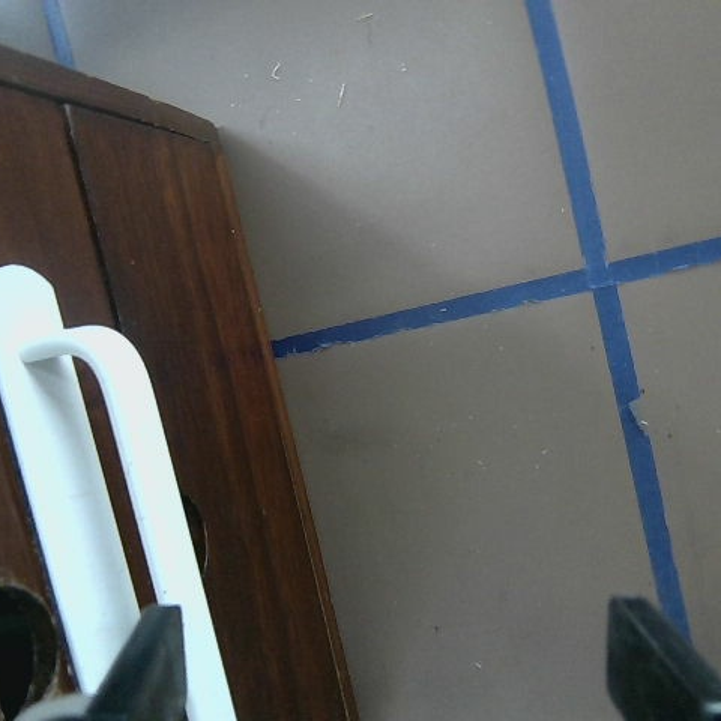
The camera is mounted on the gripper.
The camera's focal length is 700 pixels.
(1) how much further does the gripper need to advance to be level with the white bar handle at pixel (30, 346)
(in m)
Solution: 0.034
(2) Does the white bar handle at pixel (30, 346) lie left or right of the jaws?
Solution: left
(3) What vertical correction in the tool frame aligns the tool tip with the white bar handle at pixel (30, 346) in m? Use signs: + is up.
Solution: 0.059
